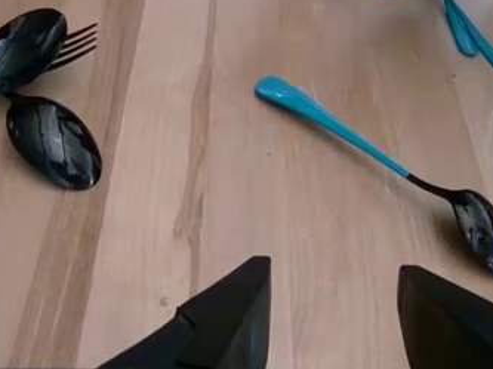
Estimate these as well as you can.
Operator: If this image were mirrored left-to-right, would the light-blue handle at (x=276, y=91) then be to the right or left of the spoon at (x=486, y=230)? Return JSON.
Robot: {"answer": "right"}
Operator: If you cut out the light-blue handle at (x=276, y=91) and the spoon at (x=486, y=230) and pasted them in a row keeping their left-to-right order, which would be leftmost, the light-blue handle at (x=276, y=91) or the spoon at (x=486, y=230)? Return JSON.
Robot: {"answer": "the light-blue handle"}
